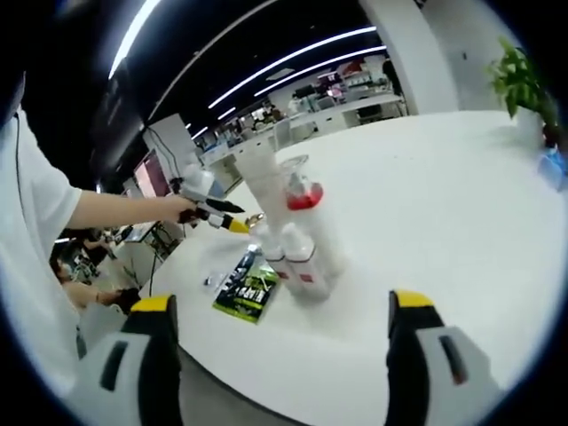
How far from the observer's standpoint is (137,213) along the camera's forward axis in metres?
0.314

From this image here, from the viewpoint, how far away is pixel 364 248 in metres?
0.262

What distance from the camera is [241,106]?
15.631ft

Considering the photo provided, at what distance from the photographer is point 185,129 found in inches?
157.66

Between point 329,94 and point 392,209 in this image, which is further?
point 329,94

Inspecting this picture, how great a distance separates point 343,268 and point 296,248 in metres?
0.105

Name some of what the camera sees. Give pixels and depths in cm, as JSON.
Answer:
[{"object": "pouch", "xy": [248, 286], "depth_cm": 29.5}, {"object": "bottles", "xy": [293, 231], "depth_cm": 18.3}]

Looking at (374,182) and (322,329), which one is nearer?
(322,329)

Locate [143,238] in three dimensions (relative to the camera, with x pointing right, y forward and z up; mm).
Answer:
(-494, 522, -93)

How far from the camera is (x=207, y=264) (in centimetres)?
42.3

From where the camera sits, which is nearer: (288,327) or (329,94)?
(288,327)

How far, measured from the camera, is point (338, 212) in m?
0.368

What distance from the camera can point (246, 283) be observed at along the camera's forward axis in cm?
30.3

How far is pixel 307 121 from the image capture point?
244.9cm

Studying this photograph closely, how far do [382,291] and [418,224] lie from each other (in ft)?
0.428

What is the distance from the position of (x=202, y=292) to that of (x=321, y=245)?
0.277m

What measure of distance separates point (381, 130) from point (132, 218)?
0.967 metres

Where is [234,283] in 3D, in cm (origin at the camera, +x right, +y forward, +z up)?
(-8.7, 31.6, -13.1)
